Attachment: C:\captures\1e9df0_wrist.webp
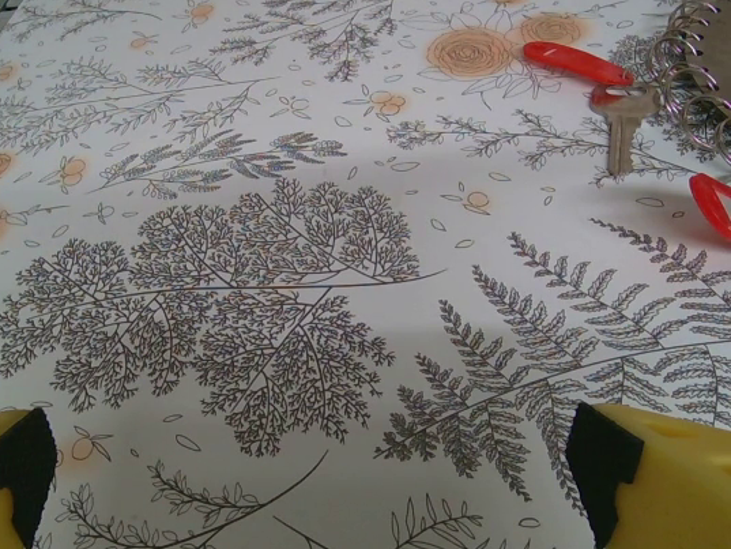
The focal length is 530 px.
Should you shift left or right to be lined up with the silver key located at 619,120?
right

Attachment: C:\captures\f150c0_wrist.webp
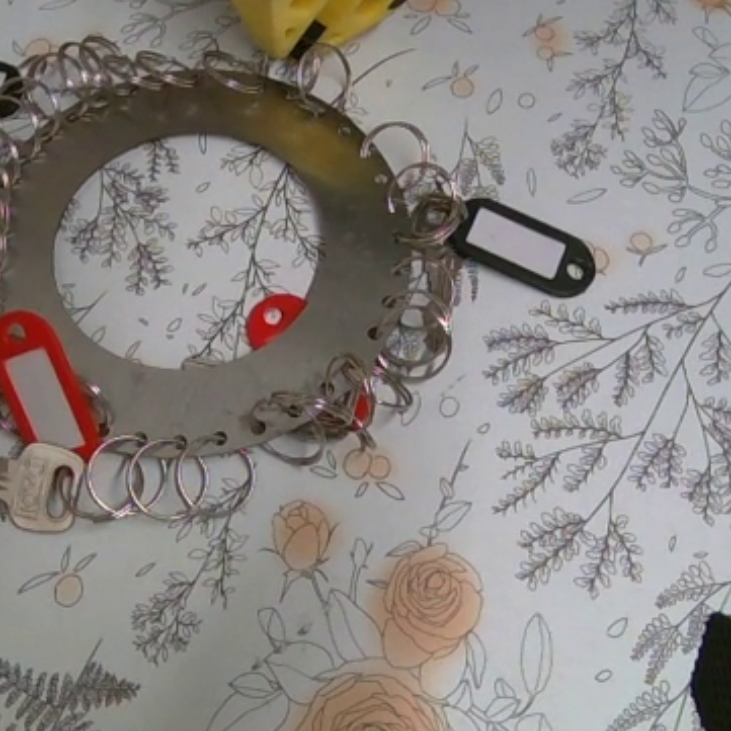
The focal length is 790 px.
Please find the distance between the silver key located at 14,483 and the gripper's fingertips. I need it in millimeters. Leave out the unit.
156

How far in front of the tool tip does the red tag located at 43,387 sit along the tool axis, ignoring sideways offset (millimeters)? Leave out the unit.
133

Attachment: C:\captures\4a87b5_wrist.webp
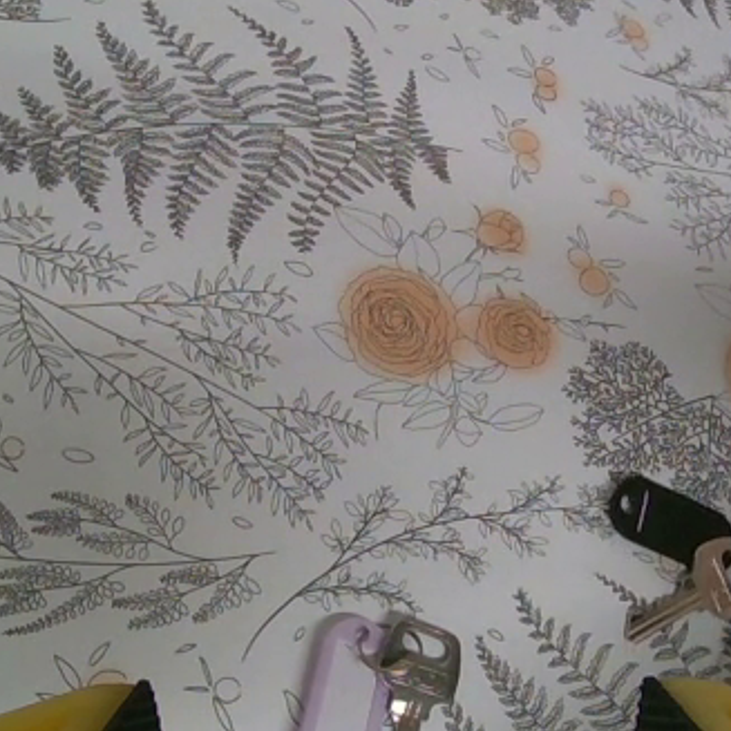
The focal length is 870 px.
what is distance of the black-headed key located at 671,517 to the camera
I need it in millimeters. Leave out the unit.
284

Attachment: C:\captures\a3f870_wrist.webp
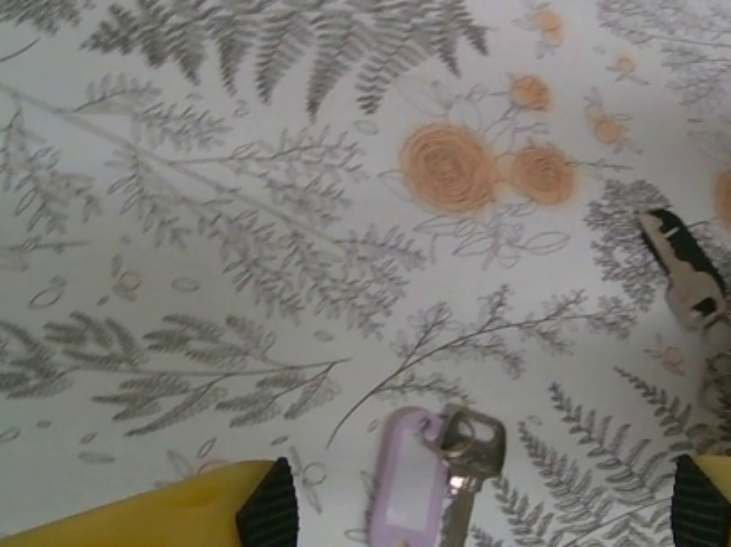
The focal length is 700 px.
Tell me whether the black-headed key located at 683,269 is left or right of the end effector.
right

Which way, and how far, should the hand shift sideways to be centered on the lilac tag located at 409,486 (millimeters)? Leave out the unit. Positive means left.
22

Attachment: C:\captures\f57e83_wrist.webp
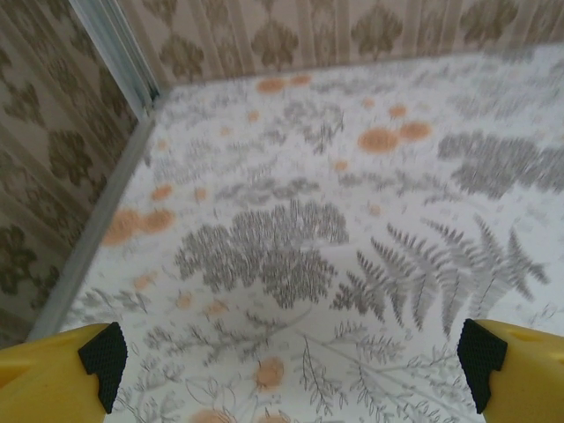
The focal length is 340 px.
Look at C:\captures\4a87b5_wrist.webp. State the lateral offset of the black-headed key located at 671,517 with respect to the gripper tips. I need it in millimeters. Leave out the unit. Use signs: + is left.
-92

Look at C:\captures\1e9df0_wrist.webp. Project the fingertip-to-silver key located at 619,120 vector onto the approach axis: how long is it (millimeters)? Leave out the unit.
143

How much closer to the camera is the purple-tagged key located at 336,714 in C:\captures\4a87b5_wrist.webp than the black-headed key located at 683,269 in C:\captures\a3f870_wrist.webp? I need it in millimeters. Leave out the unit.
68

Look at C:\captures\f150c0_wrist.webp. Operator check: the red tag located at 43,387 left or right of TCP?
left

